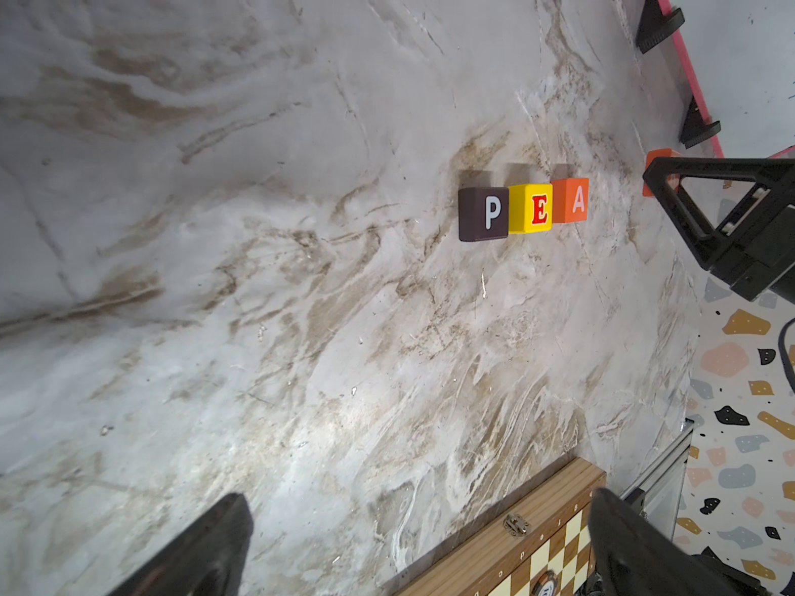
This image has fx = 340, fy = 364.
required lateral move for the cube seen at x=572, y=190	right
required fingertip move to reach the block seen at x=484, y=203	4 cm to the right, 5 cm up and 15 cm forward
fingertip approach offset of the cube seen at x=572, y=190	20 cm
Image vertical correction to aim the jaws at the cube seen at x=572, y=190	up
